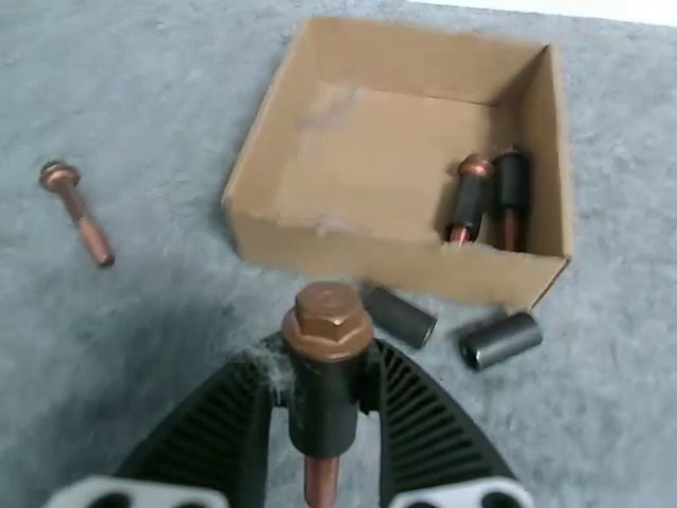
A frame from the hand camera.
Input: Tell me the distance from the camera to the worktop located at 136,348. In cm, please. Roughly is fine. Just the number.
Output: 23
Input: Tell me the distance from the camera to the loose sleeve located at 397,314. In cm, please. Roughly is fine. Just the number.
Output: 22
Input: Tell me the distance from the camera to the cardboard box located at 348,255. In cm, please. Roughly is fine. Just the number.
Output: 23
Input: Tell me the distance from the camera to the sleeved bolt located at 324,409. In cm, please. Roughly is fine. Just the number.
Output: 11
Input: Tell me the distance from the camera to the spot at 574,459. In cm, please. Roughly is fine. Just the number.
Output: 20
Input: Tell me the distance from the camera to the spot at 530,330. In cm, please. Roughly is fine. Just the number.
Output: 22
